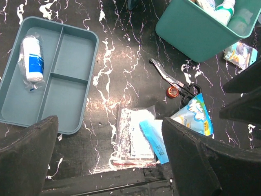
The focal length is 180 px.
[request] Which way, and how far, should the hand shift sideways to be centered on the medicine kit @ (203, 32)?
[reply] Right: 18.4 cm.
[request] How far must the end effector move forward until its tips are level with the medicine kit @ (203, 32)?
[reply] 24.2 cm.
